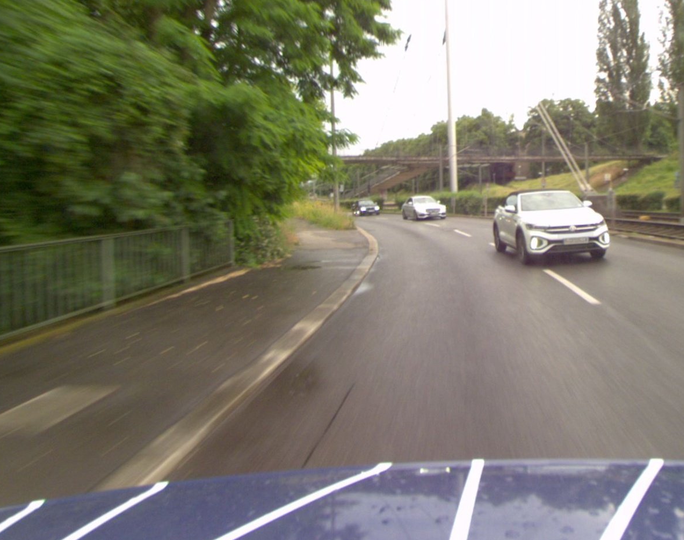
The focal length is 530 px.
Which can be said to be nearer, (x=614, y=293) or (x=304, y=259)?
(x=614, y=293)

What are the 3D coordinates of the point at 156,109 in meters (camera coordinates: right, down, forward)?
(-2.42, -2.23, 7.90)

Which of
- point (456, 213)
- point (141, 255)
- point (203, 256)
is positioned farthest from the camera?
point (456, 213)

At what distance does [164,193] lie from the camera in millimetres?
10470

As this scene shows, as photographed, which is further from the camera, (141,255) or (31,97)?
(141,255)

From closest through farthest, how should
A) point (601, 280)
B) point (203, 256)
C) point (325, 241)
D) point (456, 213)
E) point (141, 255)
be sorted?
point (601, 280) < point (141, 255) < point (203, 256) < point (325, 241) < point (456, 213)

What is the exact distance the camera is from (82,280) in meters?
7.97

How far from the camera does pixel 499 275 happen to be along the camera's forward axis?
10111mm

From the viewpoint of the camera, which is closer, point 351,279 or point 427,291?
point 427,291

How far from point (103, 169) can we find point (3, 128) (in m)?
1.58

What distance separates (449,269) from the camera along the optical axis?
37.3 feet

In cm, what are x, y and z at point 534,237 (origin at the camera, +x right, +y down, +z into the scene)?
(415, -64, 1077)

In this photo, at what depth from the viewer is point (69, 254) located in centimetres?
727

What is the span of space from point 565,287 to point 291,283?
5152 millimetres

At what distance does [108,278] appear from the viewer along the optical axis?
26.4 feet

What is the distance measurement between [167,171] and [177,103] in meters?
1.26

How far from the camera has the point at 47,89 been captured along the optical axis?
7420 mm

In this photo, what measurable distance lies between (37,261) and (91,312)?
1141 millimetres

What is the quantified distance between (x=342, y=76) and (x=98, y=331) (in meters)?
10.9

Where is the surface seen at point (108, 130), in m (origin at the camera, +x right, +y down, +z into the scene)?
(-2.75, -1.78, 7.33)

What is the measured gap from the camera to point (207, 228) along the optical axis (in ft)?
33.1

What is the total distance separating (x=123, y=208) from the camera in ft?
26.9

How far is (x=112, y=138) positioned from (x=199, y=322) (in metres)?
2.89
